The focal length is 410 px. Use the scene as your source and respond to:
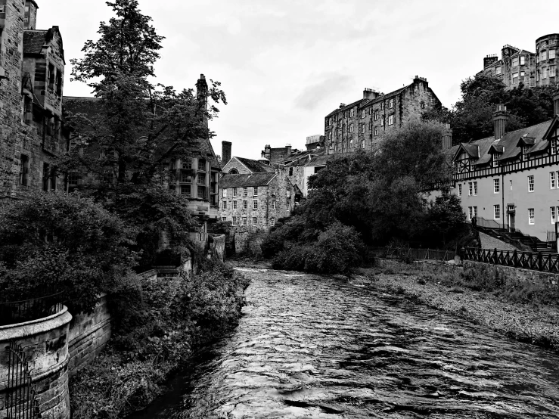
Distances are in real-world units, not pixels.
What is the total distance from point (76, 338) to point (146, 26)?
54.5 ft

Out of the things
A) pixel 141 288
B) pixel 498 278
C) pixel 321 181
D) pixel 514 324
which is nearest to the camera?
pixel 141 288

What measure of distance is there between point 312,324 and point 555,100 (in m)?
31.2

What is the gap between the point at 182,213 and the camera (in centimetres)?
1864

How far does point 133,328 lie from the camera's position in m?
13.3

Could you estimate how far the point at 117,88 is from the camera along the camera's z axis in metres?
17.8

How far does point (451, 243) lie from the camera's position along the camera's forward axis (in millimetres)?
39844

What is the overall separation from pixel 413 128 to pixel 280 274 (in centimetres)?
1954

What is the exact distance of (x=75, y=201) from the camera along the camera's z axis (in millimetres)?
11945

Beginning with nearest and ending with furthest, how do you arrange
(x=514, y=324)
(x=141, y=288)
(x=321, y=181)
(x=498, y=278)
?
(x=141, y=288) < (x=514, y=324) < (x=498, y=278) < (x=321, y=181)

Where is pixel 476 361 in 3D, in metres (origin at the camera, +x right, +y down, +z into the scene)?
(6.70, 5.16, 13.94)

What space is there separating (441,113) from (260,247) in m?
37.0

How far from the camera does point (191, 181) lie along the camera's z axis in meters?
30.0

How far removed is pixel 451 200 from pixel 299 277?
1819 centimetres

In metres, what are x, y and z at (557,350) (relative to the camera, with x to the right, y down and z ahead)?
(10.29, 5.23, 15.17)

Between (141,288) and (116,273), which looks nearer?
(116,273)

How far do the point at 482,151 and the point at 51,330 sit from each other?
44925mm

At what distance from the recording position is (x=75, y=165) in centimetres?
1767

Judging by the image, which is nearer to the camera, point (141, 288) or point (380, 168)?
point (141, 288)

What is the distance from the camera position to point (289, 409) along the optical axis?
10.2 metres

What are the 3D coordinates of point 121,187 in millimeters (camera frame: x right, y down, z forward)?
(-7030, -992, 18203)

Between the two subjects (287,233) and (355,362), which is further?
(287,233)

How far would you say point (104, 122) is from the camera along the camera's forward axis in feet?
60.2
